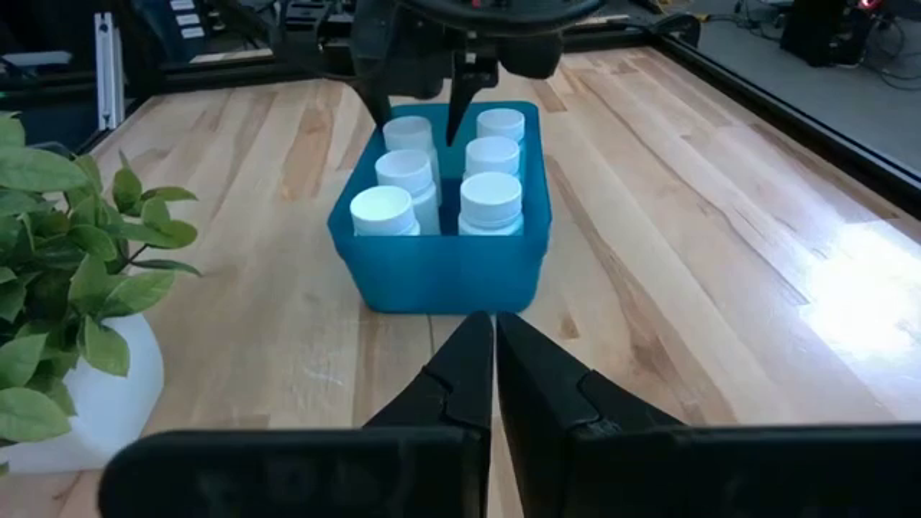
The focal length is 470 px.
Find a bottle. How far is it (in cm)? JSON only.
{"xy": [491, 216], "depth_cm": 26.2}
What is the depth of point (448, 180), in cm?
42.1
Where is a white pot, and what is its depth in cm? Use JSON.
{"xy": [112, 400], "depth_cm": 21.7}
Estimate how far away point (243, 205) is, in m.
0.414
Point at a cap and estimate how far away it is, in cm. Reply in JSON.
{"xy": [382, 203], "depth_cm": 27.0}
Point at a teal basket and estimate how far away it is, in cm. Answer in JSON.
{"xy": [449, 274], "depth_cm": 26.6}
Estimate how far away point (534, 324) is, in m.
0.285
